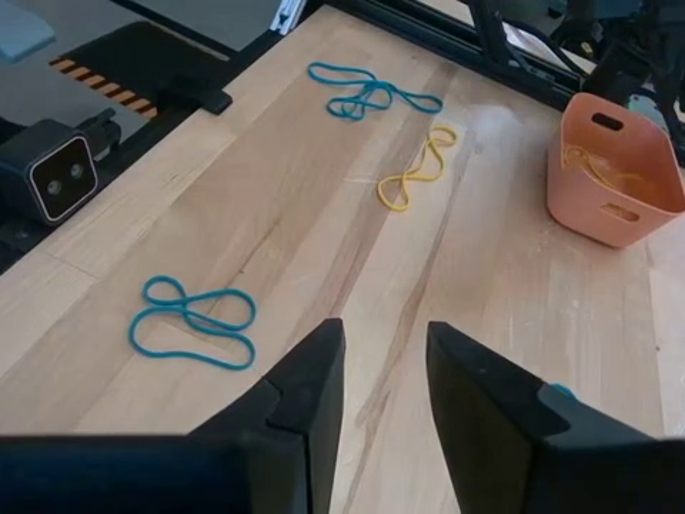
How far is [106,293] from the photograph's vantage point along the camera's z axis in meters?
0.273

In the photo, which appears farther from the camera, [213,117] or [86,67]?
[86,67]

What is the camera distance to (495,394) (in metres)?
0.069

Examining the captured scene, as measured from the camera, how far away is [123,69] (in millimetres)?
1682

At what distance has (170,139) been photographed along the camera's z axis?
1.191 feet

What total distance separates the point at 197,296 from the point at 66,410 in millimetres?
91

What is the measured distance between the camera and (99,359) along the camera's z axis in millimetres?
249

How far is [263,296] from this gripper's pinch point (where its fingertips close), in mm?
200

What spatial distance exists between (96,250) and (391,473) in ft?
0.726

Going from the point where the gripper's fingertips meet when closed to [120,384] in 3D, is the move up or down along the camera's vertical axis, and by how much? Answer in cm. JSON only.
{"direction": "down", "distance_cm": 4.8}

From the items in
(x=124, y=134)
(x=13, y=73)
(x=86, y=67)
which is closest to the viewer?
(x=124, y=134)

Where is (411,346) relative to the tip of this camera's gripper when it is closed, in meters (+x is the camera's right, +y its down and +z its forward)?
(0.035, 0.039, 0.195)

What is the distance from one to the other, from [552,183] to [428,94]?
167 millimetres

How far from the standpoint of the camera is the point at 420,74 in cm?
52.4

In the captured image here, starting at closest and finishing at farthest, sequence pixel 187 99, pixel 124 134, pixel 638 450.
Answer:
pixel 638 450 < pixel 124 134 < pixel 187 99

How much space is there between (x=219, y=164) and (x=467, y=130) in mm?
261

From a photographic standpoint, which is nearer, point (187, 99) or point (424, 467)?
point (424, 467)

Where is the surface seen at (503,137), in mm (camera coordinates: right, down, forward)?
(169, -126, 488)

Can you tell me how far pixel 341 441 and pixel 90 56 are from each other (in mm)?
1888

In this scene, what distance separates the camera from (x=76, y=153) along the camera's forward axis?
0.277 m

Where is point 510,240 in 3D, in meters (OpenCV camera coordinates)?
(0.142, -0.014, 0.392)

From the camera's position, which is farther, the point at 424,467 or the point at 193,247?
the point at 193,247

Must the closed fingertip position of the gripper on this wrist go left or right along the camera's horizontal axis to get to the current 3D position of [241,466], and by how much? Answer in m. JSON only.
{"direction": "left", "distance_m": 0.019}

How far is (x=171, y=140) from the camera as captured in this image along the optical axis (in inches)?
14.27

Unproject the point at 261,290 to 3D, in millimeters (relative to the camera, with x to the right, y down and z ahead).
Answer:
(-53, 22, 301)

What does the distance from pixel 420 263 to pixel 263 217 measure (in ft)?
0.400

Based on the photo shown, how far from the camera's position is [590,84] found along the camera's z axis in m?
0.541
